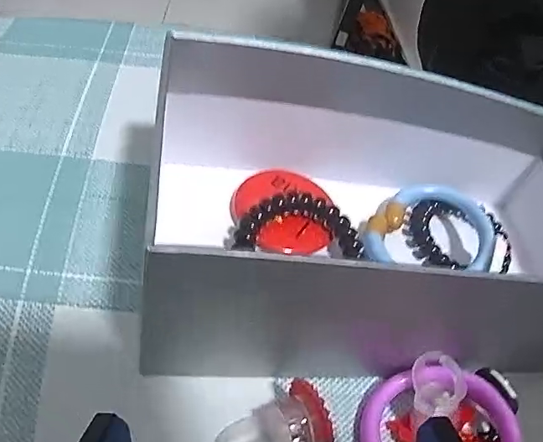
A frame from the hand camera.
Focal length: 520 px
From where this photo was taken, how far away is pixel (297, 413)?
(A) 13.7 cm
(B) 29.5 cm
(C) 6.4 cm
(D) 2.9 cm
(A)
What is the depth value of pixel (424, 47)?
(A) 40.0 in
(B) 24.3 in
(B)
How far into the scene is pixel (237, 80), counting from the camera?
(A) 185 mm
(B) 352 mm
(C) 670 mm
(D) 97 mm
(A)
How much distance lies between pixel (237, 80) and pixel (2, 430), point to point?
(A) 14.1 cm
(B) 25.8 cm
(A)
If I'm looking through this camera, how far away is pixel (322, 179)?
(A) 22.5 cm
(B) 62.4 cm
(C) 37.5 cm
(A)
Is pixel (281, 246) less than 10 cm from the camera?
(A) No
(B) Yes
(A)
